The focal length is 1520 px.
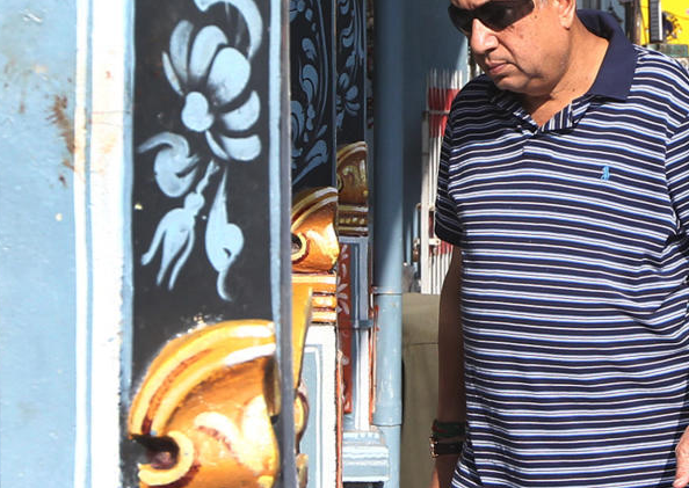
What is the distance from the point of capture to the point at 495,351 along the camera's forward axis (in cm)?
284

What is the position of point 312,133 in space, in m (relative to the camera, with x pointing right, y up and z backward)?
(-0.09, 0.32, -4.48)

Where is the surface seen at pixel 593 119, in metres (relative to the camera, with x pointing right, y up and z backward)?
(0.46, 0.23, -2.79)

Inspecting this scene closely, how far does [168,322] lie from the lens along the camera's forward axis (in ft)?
6.95

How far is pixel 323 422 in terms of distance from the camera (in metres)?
4.07

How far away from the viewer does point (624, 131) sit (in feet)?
9.07

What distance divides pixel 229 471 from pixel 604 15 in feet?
4.52

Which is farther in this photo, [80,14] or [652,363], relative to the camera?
[652,363]

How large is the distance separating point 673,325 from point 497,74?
0.57 m

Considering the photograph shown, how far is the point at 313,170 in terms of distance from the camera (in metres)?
4.49

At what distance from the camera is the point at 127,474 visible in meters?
2.13

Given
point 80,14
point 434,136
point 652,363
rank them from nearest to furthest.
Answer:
point 80,14, point 652,363, point 434,136

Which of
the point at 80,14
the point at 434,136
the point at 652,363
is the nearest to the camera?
the point at 80,14

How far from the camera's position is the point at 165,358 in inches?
82.9

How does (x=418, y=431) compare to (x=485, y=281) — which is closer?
(x=485, y=281)

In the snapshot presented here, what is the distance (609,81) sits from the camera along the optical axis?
2799 millimetres

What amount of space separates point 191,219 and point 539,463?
0.97 meters

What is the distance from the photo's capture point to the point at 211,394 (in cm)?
209

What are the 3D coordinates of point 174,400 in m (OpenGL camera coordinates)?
(-0.23, -0.22, -2.10)

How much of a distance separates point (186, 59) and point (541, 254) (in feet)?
3.06

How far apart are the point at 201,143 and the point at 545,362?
93cm

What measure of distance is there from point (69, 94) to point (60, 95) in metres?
0.01

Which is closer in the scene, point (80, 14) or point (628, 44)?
point (80, 14)
